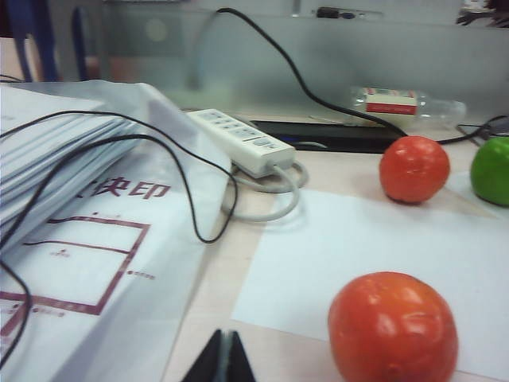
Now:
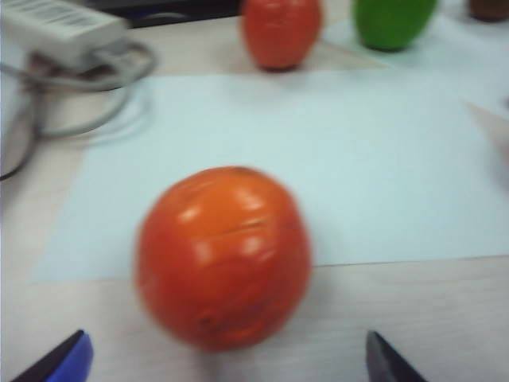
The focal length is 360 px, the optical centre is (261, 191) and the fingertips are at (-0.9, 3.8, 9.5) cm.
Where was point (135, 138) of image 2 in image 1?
[296, 232]
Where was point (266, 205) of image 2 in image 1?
[434, 304]
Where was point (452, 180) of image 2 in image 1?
out of view
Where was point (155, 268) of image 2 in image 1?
[353, 330]
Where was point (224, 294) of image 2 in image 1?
[406, 357]
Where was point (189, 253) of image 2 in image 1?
[382, 325]
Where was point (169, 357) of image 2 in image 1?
out of view
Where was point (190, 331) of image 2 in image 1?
[382, 376]
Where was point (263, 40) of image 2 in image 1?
[399, 181]
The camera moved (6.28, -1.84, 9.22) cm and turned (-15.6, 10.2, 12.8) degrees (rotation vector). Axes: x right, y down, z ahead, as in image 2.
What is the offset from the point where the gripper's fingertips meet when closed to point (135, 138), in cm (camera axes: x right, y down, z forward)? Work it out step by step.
Match in image 1: (296, 232)
Lens distortion: small
Corrected for the turn = (296, 232) rotated by (15.6, -10.2, -12.8) degrees = (229, 132)
Disparity in x = 229 - 135 = 94 px
Pixels from centre = 229 - 261 = -32 px
Depth = (focal length * move right - pixels from centre * move ahead) / disparity = (360 * 6.28 - (-32) * 9.22) / 94 = (2260.8 - (-295.04)) / 94 = 2555.84 / 94 = 27.2 cm
Right of the camera = (x - centre x) * depth / focal length = (135 - 261) * 27.2 / 360 = -9.5 cm
Down from the camera = (y - centre y) * depth / focal length = (138 - 191) * 27.2 / 360 = -4.0 cm
Offset = (right, down, depth) - fingertips = (-9.5, -4.0, 27.2) - (-0.9, 3.8, 9.5) = (-8.6, -7.8, 17.7) cm
Between the fingers? no
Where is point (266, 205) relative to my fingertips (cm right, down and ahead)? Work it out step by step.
Match in image 1: (434, 304)
Lens distortion: small
Corrected for the turn = (434, 304) rotated by (15.6, -10.2, -12.8) degrees = (365, 169)
Disparity in x = 365 - 266 = 99 px
Pixels from centre = 365 - 261 = 104 px
Depth = (focal length * move right - pixels from centre * move ahead) / disparity = (360 * 6.28 - 104 * 9.22) / 99 = (2260.8 - 958.88) / 99 = 1301.92 / 99 = 13.2 cm
Right of the camera = (x - centre x) * depth / focal length = (266 - 261) * 13.2 / 360 = 0.2 cm
Down from the camera = (y - centre y) * depth / focal length = (205 - 191) * 13.2 / 360 = 0.5 cm
Offset = (right, down, depth) - fingertips = (0.2, 0.5, 13.2) - (-0.9, 3.8, 9.5) = (1.1, -3.3, 3.7) cm
Between the fingers? no
